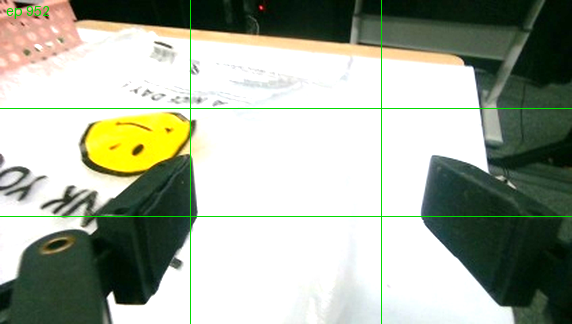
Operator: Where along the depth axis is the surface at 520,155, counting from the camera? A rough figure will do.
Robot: 120 centimetres.
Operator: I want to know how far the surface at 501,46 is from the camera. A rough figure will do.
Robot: 130 centimetres.
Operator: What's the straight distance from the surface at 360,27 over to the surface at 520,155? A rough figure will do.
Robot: 94 centimetres.
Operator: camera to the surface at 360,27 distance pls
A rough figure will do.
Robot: 151 centimetres.
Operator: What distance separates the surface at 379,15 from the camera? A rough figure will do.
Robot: 145 centimetres.
